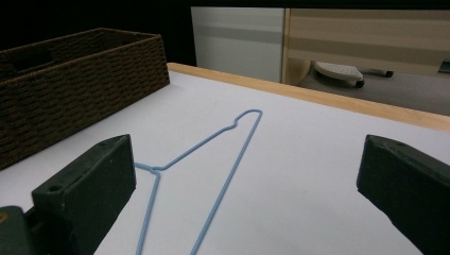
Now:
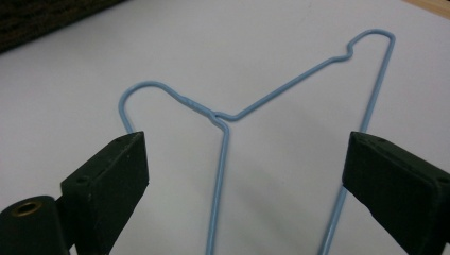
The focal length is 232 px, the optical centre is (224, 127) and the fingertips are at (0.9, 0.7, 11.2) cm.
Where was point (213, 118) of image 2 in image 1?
[151, 170]
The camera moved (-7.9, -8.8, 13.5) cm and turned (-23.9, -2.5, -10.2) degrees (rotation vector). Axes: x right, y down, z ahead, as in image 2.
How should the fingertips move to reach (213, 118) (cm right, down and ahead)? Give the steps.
Match in image 1: (151, 170)
Lens distortion: small
With the camera's turn undone = (151, 170) rotated by (23.9, 2.5, 10.2) degrees = (163, 59)
Parallax in y = 59 - 118 = -59 px
Pixels from centre = 59 - 127 = -68 px
Depth = (focal length * move down - pixels from centre * move ahead) / parallax = (232 * (-8.8) - (-68) * 13.5) / (-59) = (-2041.6 - (-918)) / (-59) = -1123.6 / (-59) = 19.0 cm
Right of the camera = (x - centre x) * depth / focal length = (213 - 224) * 19.0 / 232 = -0.9 cm
Down from the camera = (y - centre y) * depth / focal length = (118 - 127) * 19.0 / 232 = -0.7 cm
From the fingertips = (right, down, depth) - fingertips = (-0.9, -0.7, 19.0) - (0.9, 0.7, 11.2) = (-1.8, -1.4, 7.8) cm
Between the fingers? no
